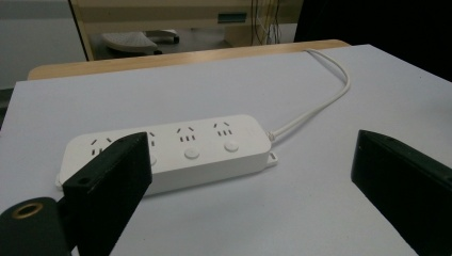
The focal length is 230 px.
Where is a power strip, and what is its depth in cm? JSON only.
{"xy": [171, 153], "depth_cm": 22.8}
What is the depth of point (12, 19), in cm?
104.2
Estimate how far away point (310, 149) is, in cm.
29.8
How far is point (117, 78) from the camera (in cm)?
38.0
